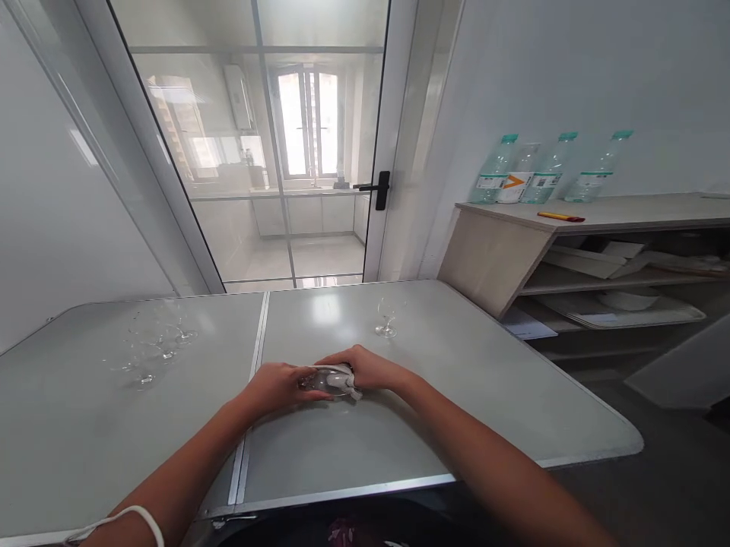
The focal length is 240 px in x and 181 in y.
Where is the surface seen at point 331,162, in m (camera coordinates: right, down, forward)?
(-0.414, -1.766, 2.804)

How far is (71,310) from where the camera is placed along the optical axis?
58.1 cm

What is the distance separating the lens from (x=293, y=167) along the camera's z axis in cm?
284.0

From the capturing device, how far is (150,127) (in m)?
0.580

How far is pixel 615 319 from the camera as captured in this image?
0.945 metres

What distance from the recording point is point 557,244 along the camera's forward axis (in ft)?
2.832

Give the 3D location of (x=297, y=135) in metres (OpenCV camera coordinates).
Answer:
(-0.760, -2.069, 2.577)

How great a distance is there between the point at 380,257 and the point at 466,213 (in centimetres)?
44.1

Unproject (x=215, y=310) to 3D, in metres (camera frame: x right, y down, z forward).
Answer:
(-0.847, 0.279, 1.205)

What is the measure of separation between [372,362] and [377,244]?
2.424 ft

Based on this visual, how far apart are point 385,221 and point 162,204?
2.674ft

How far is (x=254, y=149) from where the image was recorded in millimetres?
2110

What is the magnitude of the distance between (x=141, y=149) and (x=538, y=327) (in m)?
1.432

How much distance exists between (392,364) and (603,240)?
2.672ft

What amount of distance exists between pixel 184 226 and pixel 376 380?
91.8 cm

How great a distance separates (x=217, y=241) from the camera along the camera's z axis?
163.8 cm

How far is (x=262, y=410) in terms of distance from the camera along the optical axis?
0.319 metres

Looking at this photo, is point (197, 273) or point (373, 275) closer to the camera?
point (197, 273)

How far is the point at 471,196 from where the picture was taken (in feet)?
2.547
